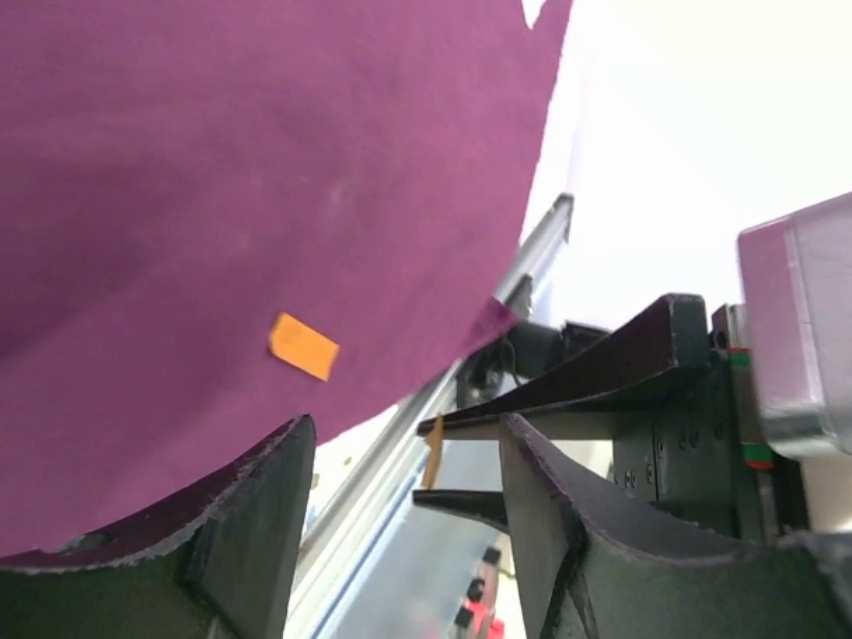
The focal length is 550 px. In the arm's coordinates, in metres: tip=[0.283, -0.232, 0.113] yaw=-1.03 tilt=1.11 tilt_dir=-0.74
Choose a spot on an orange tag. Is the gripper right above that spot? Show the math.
Orange tag: pixel (296, 344)
Spot straight below the gripper: (146, 321)
Error right in the image ≈ 0.071 m
Error up in the image ≈ -0.053 m
Image right, in the arm's axes = (cos(yaw), sin(yaw)) = (cos(-1.03), sin(-1.03)) = (0.515, -0.857)
Image up, in the arm's axes = (-sin(yaw), cos(yaw)) = (0.857, 0.515)
Move = error right × image right + error up × image up = 0.071 × (0.515, -0.857) + (-0.053) × (0.857, 0.515) = (-0.009, -0.088) m
Goal = tip + move = (0.283, -0.232) + (-0.009, -0.088) = (0.274, -0.320) m
Length of the move = √((-0.009)² + (-0.088)²) = 0.088 m
Lined up (within 0.02 m)? 0.088 ≥ 0.02, so no
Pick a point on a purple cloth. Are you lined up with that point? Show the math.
Purple cloth: pixel (212, 160)
Spot straight below the gripper: (146, 321)
Error right in the image ≈ 0.042 m
Error up in the image ≈ 0.045 m
Image right, in the arm's axes = (cos(yaw), sin(yaw)) = (cos(-1.03), sin(-1.03)) = (0.515, -0.857)
Image up, in the arm's axes = (-sin(yaw), cos(yaw)) = (0.857, 0.515)
Move = error right × image right + error up × image up = 0.042 × (0.515, -0.857) + 0.045 × (0.857, 0.515) = (0.060, -0.013) m
Goal = tip + move = (0.283, -0.232) + (0.060, -0.013) = (0.343, -0.245) m
Length of the move = √(0.060² + (-0.013)²) = 0.061 m
Lined up (within 0.02 m)? 0.061 ≥ 0.02, so no
